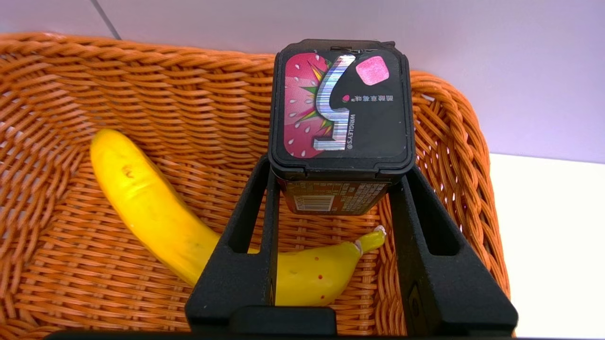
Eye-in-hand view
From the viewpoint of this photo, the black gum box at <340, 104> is 0.086 m away.
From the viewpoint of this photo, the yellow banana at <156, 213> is 0.176 m away.
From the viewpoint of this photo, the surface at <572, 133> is 0.236 m away.
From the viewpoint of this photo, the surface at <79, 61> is 0.189 m away.
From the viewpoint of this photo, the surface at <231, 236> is 0.082 m away.
